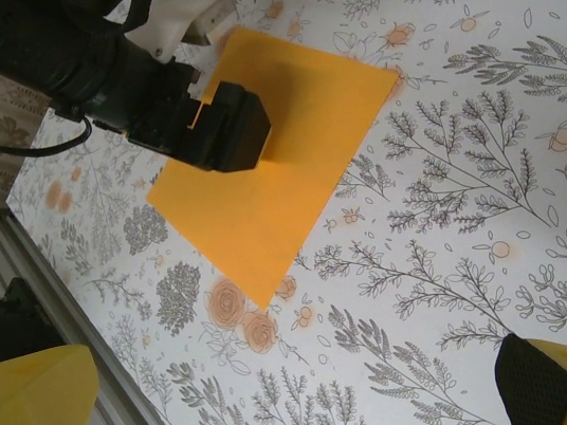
Question: Report the depth value at pixel (97, 86). A rough figure will do.
Answer: 0.24 meters

Question: Report the depth value at pixel (350, 387). A rough figure will do.
Answer: 0.26 meters

Question: Report the depth value at pixel (123, 217). A rough figure will do.
Answer: 0.45 meters

Question: Report the depth value at pixel (548, 18). A rough figure will do.
Answer: 0.23 meters

